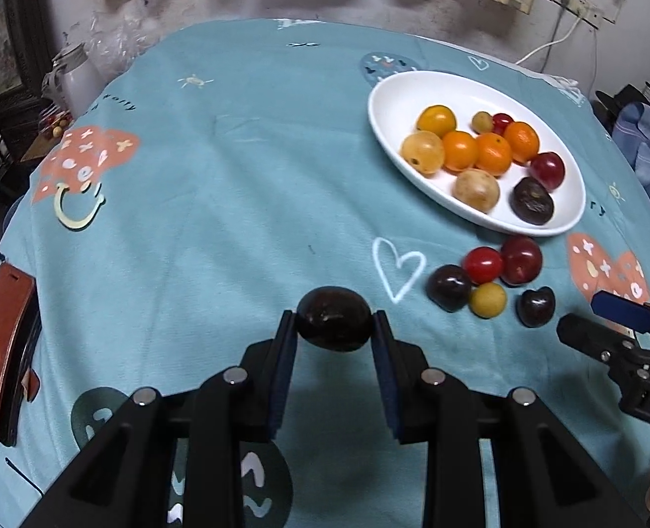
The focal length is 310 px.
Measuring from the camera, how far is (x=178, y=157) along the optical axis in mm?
248

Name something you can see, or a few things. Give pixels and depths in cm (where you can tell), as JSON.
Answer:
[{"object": "white kettle", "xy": [77, 77]}, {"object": "dark purple plum", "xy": [334, 325], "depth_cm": 11.1}, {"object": "white oval plate", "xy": [385, 134]}]

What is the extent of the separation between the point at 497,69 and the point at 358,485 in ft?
2.068

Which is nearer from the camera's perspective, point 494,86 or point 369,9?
point 494,86

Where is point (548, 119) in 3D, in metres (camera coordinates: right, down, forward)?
(0.347, -0.216, 0.338)

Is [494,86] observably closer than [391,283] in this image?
No

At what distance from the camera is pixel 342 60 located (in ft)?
1.152

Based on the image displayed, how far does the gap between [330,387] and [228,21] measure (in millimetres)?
650

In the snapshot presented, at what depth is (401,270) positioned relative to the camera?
0.699 ft

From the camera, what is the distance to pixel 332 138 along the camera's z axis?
10.77 inches

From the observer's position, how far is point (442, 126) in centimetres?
25.2

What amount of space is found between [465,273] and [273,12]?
1.041 meters

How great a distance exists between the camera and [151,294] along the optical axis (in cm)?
18.9

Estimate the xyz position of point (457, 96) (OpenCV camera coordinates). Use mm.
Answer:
(168, -209, 318)

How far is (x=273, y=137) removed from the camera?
0.267m

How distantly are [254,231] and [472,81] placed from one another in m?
0.340

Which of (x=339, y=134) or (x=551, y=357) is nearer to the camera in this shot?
(x=551, y=357)

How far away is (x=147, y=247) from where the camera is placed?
204mm
